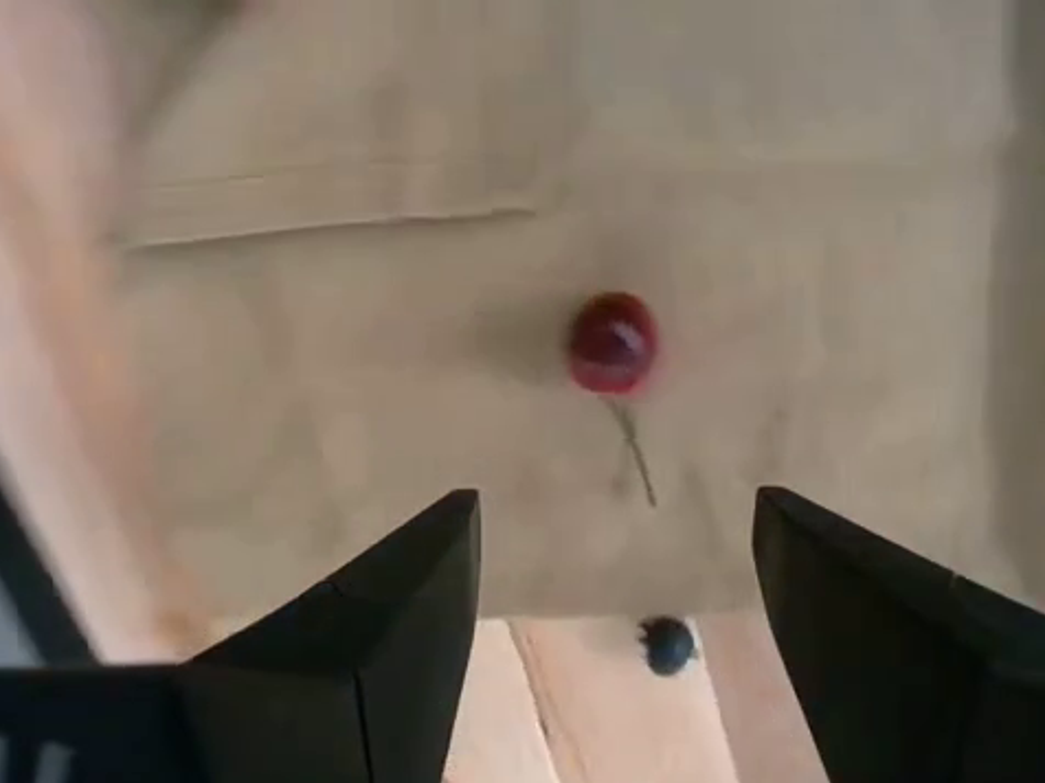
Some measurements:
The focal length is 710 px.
Prompt: Going by the image alone, is the tan cloth located at (795, 156) on the right or the left of the red cherry?
A: right B: left
Response: A

Prompt: Check this for me: is the red cherry wider than 0.009 m?
A: Yes B: No
Response: A

Prompt: Which 3D move takes the red cherry located at (615, 325) to the small dark ball located at (668, 639), stated as camera left/right, up/down and forward/back distances?
A: right: 0.017 m, up: 0.083 m, forward: 0.034 m B: right: 0.017 m, down: 0.083 m, forward: 0.034 m
Response: B

Prompt: When the tan cloth located at (795, 156) is moved to the red cherry, is the motion up or down in the image?
A: down B: up
Response: A

